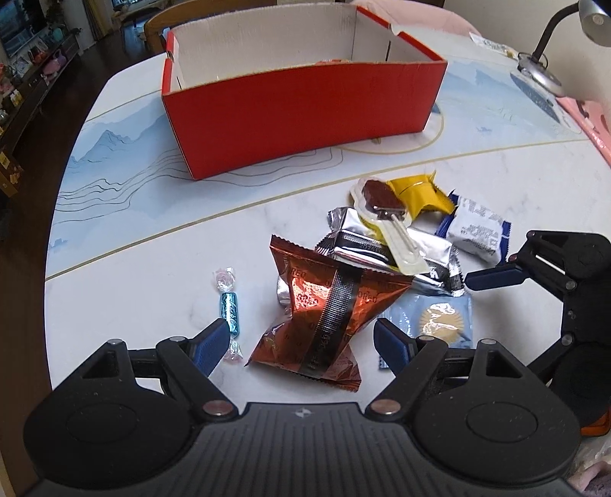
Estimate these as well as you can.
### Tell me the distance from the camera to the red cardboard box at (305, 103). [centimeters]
22.7 cm

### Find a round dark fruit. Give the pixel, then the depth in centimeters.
This photo doesn't show any round dark fruit.

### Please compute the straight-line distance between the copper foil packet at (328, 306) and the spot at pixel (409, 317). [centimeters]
9.3 cm

